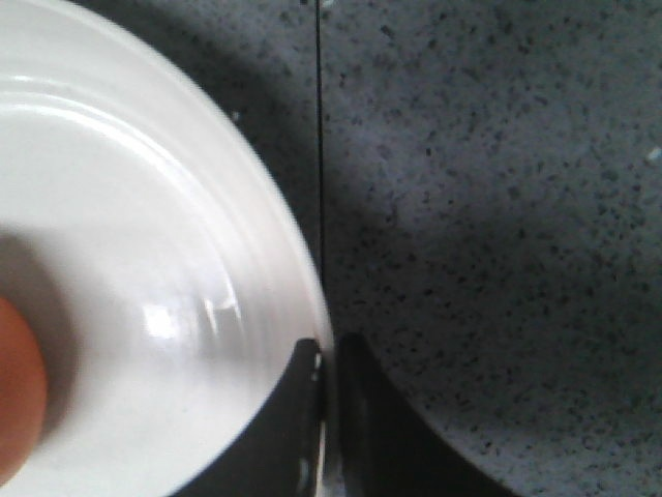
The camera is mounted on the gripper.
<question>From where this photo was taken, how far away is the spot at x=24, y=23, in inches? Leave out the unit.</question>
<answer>5.0</answer>
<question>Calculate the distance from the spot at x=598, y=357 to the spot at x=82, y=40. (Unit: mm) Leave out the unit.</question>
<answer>161</answer>
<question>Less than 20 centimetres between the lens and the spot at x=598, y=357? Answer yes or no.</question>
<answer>yes</answer>
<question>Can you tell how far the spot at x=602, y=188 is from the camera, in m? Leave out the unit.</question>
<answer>0.140</answer>
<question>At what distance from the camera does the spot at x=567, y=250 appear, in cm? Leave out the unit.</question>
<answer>14.2</answer>
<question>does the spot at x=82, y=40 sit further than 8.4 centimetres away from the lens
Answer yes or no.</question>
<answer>yes</answer>
